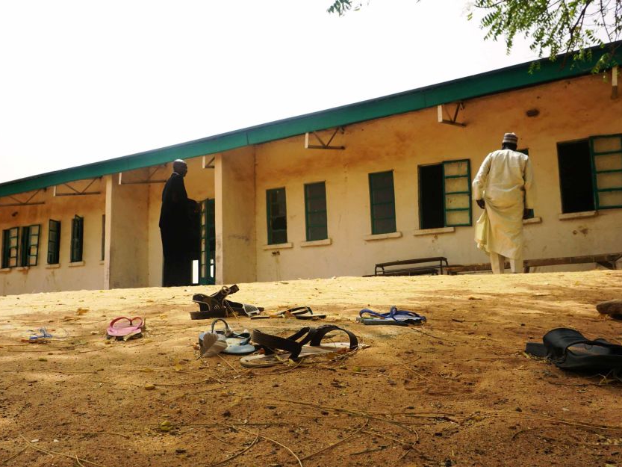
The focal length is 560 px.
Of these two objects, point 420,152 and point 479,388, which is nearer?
point 479,388

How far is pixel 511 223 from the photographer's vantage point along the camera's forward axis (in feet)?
27.8

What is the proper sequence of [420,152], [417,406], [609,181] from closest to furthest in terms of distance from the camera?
1. [417,406]
2. [609,181]
3. [420,152]

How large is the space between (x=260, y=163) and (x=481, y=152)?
5.49 metres

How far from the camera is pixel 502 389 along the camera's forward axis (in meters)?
2.64

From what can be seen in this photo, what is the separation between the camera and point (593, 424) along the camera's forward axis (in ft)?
7.26

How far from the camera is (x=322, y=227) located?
12954 mm

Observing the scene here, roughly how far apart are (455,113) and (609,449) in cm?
977

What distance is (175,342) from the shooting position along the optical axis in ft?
12.4

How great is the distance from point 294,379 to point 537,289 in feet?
13.1

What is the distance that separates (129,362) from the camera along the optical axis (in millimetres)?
3284

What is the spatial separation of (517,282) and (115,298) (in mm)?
4803

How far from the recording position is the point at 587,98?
33.6 ft

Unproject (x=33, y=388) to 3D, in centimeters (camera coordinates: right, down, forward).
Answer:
(-139, 78, 281)

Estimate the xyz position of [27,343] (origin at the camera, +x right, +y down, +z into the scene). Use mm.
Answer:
(-1997, 773, 3939)

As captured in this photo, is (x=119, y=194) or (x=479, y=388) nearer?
(x=479, y=388)

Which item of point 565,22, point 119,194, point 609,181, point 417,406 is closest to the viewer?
point 417,406

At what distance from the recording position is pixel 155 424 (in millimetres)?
2386

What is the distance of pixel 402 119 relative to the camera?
1208 centimetres

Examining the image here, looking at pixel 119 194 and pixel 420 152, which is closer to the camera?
pixel 420 152

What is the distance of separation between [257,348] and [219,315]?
128 centimetres

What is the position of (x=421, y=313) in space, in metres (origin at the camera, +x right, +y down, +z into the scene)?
(0.90, 0.65, 4.59)

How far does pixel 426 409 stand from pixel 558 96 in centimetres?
959
